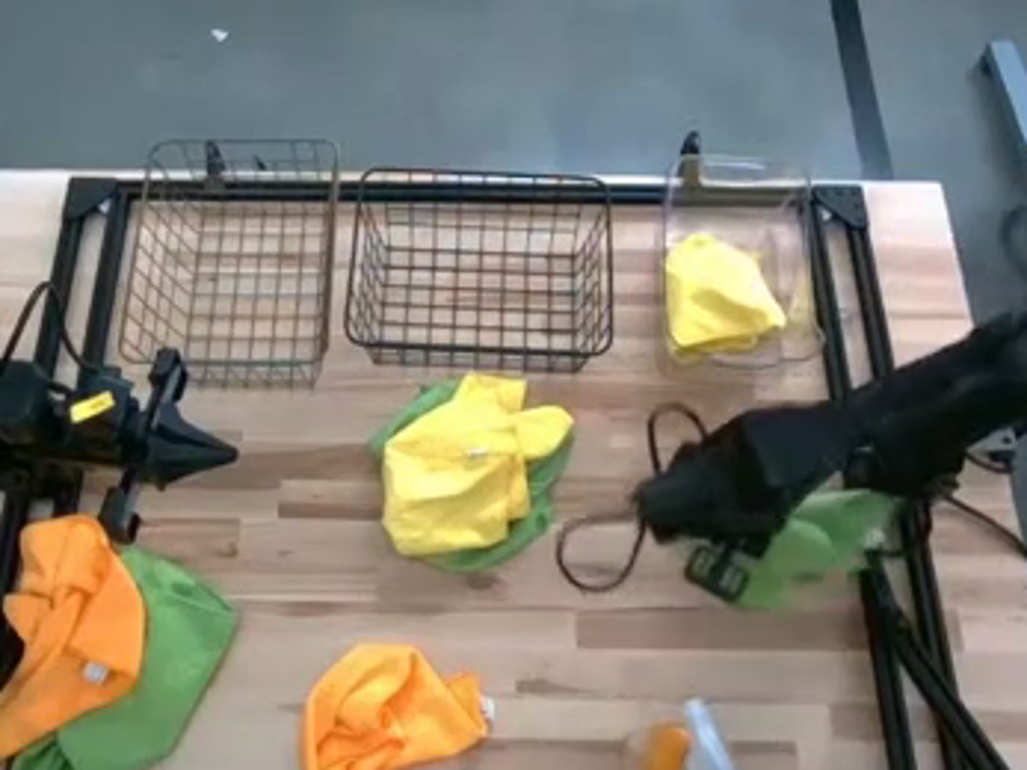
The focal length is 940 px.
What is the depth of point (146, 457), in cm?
84.2
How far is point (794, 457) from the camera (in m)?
0.721
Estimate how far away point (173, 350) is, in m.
0.892
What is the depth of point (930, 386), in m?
0.686
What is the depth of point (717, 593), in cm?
87.0
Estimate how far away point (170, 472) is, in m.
0.872
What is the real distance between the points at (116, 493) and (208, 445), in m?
0.091
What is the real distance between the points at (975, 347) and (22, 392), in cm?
74.1
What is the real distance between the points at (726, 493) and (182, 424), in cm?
48.4
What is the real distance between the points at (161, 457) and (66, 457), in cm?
9.1
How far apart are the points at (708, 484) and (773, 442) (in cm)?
8.0
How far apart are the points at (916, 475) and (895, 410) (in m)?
0.228
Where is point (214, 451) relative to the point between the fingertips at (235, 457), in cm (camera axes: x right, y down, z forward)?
-1.7, -0.6, -0.7
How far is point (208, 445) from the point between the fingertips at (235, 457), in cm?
2.6
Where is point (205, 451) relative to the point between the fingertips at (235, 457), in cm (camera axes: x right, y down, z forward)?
-2.5, -0.6, -0.9
